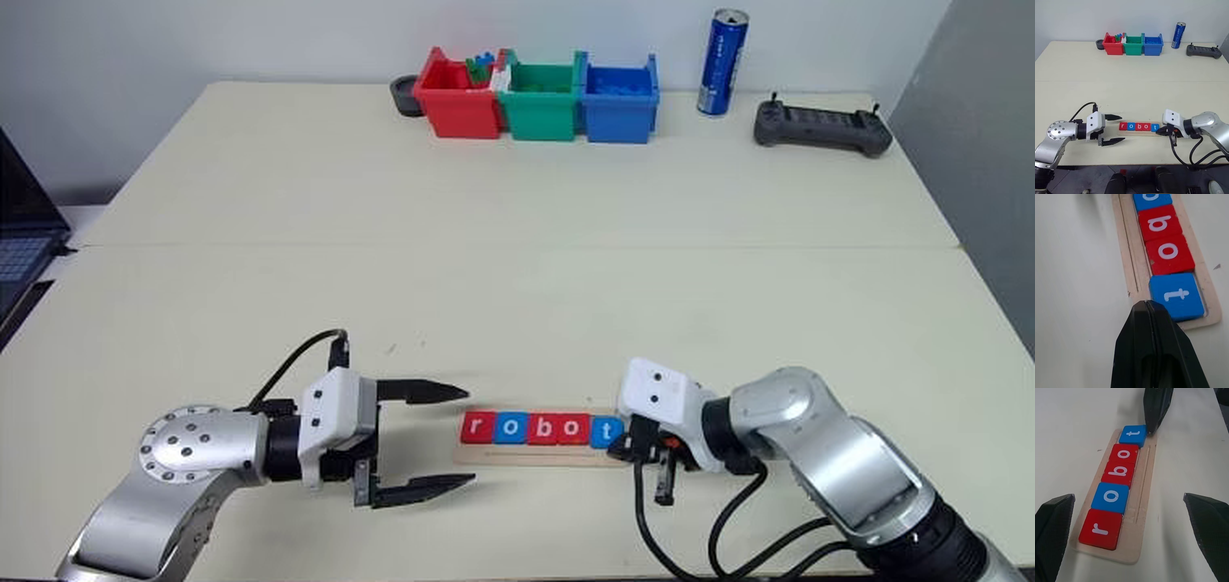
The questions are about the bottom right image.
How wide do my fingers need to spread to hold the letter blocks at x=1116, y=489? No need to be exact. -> Approx. 28mm.
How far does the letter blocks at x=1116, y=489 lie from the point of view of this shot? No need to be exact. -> Approx. 139mm.
